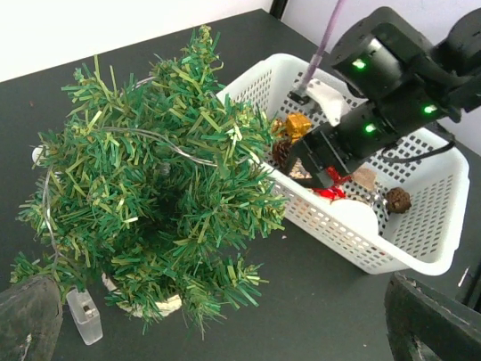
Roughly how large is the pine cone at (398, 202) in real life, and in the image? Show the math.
Real size ≈ 3.9 cm
Endpoints: (398, 187), (398, 212)
Apparent size = 212 - 187 = 25 px
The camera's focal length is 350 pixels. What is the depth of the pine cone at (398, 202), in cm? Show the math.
Distance from the camera = focal length * real size / apparent size = 350 * 3.9 / 25 = 54.6 cm
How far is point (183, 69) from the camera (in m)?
0.187
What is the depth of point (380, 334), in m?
0.431
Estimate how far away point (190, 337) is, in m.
0.382
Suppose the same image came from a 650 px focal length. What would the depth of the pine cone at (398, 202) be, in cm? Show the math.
Distance from the camera = focal length * real size / apparent size = 650 * 3.9 / 25 = 101.4 cm
